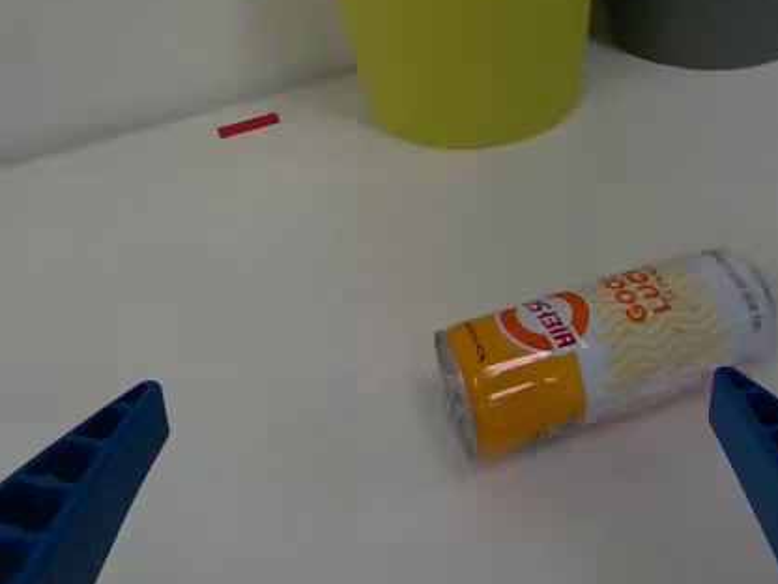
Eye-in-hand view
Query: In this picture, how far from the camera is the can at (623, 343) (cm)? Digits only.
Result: 28.3
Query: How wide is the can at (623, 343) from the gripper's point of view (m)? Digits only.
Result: 0.051
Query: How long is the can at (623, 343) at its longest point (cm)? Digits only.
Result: 13.8
